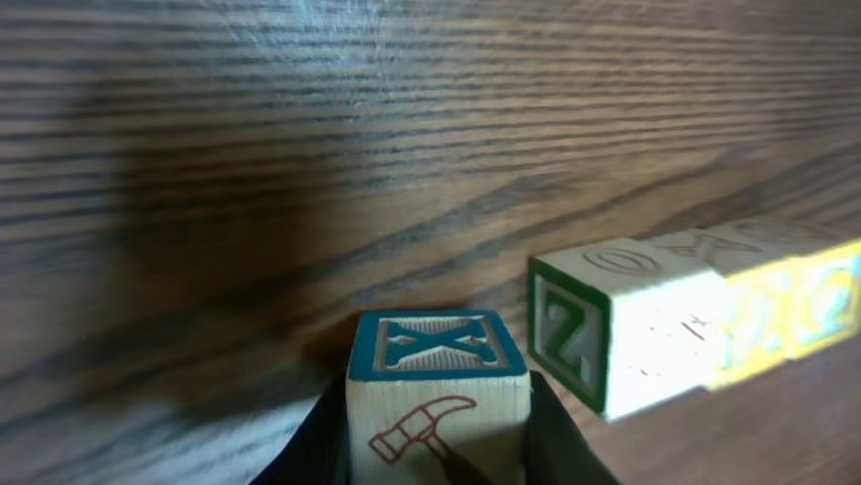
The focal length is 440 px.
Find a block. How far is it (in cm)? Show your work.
Position in the image: (437, 376)
Endpoints: (346, 398), (529, 398)
Size in pixels = 529 − 346 = 183 px
True size ≈ 3.2 cm
Depth = focal length × true size / size in pixels = 440 × 3.2 / 183 = 7.7 cm
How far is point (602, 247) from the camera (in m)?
0.116
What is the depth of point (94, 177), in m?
0.075
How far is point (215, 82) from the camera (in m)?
0.078
